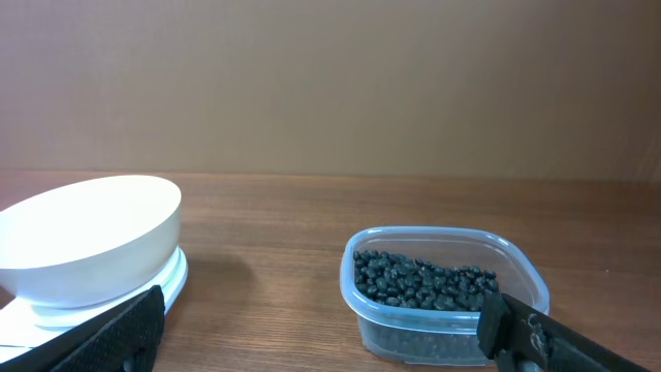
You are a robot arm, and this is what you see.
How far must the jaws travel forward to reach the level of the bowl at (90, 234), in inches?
The approach-axis offset between the TCP and the bowl at (90, 234) is 10in.
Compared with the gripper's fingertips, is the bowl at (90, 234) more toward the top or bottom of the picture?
The bowl at (90, 234) is closer to the top edge than the gripper's fingertips.
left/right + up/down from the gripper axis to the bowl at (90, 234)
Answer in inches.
The in-plane displacement from the gripper axis to the bowl at (90, 234) amounts to 11in left and 5in down.
